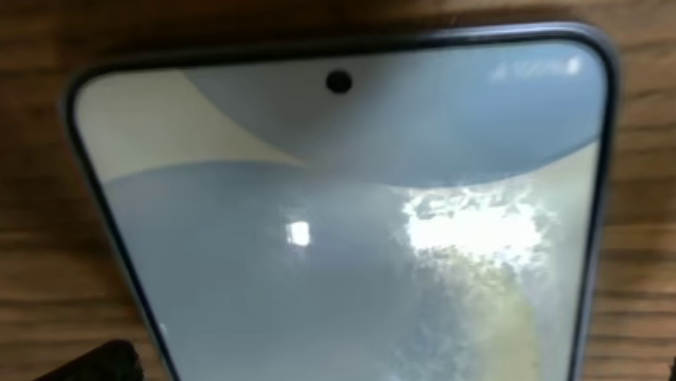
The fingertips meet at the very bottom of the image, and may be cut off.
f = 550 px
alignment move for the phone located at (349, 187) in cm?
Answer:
left: 0.9; up: 3.5
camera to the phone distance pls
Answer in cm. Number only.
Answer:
8.1
